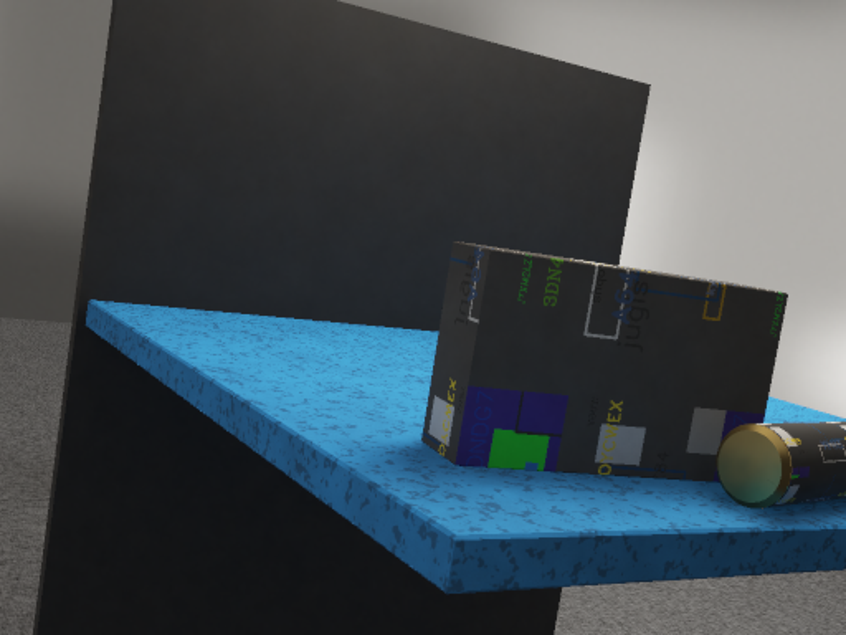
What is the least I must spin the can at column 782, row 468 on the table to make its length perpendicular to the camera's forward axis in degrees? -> 41°
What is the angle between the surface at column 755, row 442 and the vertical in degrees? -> 1°
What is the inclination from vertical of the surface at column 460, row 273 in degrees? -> 0°
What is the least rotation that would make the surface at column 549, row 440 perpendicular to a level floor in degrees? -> 0°
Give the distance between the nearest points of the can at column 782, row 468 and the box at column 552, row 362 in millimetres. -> 9 mm
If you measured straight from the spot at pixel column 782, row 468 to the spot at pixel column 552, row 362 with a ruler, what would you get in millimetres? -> 153 mm
